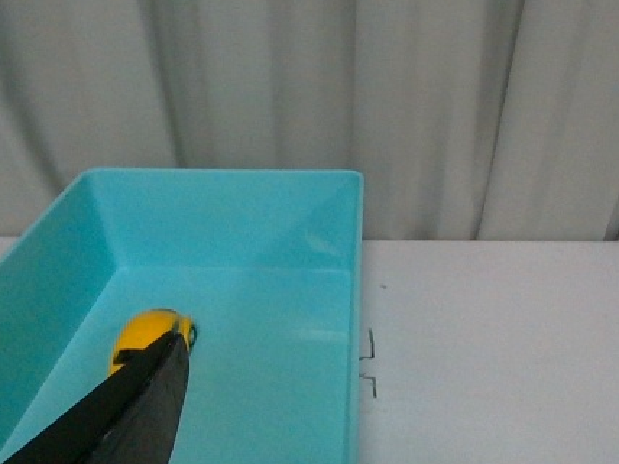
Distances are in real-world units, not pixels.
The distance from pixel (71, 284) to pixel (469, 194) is 35.6 cm.
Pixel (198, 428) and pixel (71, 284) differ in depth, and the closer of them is pixel (198, 428).
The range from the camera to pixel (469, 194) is 54.1 cm.
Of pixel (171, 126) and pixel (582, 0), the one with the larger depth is pixel (171, 126).
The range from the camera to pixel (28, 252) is 42.4 cm.
